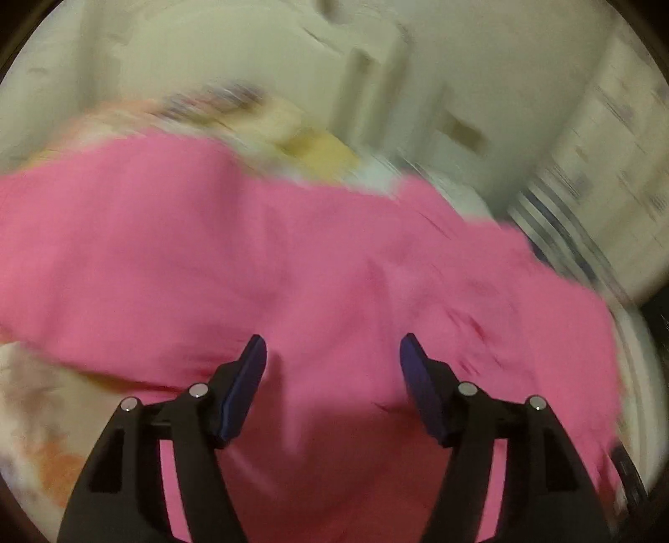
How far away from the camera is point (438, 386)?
77 millimetres

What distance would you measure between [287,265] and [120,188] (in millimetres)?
141

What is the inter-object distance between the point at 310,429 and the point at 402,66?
102.4 cm

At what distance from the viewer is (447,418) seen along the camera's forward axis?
0.215ft

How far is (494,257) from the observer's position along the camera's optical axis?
28.9 centimetres

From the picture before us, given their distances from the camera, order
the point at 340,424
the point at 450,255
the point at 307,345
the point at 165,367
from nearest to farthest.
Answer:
the point at 165,367
the point at 340,424
the point at 307,345
the point at 450,255

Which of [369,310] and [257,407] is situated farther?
[369,310]

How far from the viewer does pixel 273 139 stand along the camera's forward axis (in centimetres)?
64.5

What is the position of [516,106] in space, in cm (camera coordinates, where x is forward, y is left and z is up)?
(63.7, -69.2, 64.6)

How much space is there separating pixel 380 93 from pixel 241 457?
97.8 centimetres

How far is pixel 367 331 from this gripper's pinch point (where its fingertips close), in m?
0.05

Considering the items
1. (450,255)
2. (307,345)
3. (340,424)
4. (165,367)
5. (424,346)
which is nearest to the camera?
(165,367)

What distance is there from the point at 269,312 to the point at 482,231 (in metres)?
0.31

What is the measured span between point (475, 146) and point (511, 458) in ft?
3.52

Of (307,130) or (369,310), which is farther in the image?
(307,130)

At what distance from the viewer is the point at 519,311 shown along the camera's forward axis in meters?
0.24

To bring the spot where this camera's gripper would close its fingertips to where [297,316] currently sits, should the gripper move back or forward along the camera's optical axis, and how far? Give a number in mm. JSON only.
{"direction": "forward", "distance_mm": 31}

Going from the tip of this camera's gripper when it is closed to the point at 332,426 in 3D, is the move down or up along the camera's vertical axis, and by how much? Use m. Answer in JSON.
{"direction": "down", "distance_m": 0.047}

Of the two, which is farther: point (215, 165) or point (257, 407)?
point (215, 165)

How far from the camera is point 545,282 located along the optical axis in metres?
0.29

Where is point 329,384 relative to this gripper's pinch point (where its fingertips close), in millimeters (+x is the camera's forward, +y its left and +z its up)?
(9, 2, -27)

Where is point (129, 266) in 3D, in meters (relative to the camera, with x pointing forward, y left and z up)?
(0.110, 0.113, 0.005)

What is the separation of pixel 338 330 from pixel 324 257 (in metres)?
0.06

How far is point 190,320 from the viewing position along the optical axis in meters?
0.12

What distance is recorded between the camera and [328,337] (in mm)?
160

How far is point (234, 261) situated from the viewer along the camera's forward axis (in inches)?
6.27

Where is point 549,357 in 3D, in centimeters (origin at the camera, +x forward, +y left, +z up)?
(20.6, -24.3, -9.3)
